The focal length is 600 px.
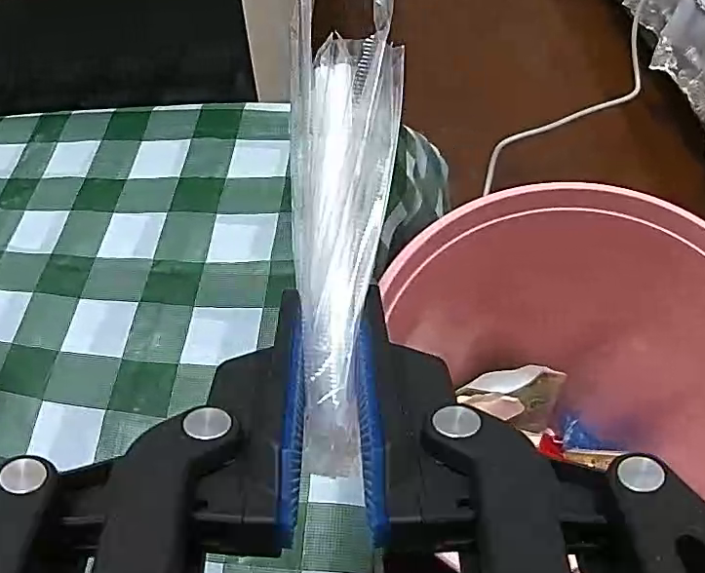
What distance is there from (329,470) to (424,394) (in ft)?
0.15

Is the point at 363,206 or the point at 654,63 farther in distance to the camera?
the point at 654,63

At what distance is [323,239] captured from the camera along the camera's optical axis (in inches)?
5.30

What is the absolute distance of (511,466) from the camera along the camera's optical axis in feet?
0.25

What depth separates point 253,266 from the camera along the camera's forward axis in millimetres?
279

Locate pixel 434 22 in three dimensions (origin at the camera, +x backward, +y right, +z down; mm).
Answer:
(-1003, 153, -472)

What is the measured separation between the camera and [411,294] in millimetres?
334

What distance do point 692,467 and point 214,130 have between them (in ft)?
1.25

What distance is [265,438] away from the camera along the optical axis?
0.08 metres

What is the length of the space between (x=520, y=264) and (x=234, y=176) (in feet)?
0.61

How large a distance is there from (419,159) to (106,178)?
21.5 cm

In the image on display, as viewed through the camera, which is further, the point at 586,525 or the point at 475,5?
the point at 475,5

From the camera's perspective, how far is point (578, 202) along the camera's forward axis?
0.35 metres

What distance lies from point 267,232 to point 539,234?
0.17 meters

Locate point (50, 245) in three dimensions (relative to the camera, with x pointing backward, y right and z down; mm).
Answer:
(-292, -161, -17)

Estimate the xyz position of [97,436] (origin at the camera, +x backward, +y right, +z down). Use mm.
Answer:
(-228, -103, 66)

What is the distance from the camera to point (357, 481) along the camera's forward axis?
21.5 centimetres

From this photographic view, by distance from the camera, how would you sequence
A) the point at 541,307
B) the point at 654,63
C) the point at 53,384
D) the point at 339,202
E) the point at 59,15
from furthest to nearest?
the point at 654,63 > the point at 541,307 > the point at 59,15 > the point at 53,384 > the point at 339,202

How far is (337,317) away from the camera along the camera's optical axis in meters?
0.12

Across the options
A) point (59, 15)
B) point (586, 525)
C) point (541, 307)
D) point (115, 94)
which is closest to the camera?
point (586, 525)

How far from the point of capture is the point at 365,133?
0.15 meters

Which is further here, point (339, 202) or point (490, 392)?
point (490, 392)

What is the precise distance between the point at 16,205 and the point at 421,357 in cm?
29.9
